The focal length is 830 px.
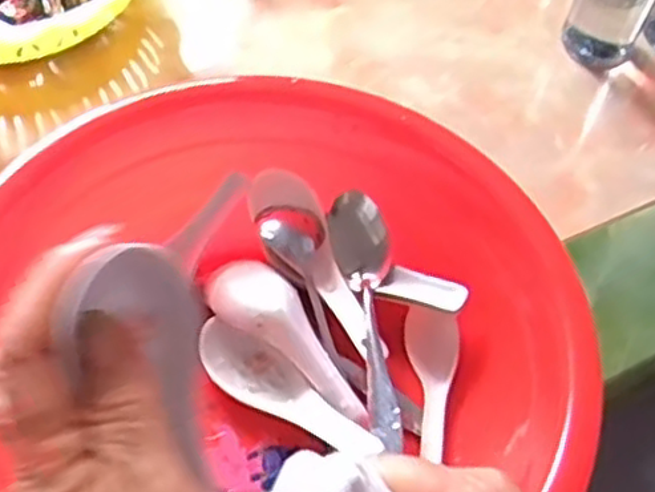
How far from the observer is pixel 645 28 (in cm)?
64.4

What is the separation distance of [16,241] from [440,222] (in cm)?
22.0

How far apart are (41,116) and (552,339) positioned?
38.8 cm

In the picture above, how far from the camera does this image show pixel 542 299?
415 mm

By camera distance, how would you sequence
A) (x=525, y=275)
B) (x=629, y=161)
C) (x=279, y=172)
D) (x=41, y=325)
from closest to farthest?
(x=41, y=325), (x=525, y=275), (x=279, y=172), (x=629, y=161)

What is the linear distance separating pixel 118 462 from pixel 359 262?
272 mm

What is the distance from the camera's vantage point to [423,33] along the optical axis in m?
0.626

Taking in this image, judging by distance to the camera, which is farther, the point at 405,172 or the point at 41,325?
the point at 405,172

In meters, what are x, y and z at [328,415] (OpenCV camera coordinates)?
(0.001, 0.087, 0.426)

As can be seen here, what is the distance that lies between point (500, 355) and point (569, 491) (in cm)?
8.2

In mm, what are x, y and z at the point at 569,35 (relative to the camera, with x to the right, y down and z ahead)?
(184, -160, 633)

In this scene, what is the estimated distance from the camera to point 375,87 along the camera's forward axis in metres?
0.609

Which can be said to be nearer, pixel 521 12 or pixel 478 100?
pixel 478 100

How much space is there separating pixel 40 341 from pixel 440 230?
0.883 ft

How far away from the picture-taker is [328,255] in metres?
0.477

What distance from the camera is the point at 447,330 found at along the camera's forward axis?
464 millimetres

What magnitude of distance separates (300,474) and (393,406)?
170 millimetres

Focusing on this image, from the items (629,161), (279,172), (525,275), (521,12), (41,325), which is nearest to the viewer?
(41,325)

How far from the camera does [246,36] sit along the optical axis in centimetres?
65.6

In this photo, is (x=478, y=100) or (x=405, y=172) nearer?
(x=405, y=172)

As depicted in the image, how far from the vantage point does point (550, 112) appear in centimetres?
59.9

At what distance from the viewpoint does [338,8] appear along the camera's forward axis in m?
0.646

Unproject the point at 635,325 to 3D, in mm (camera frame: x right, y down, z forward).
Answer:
(188, 48, 506)
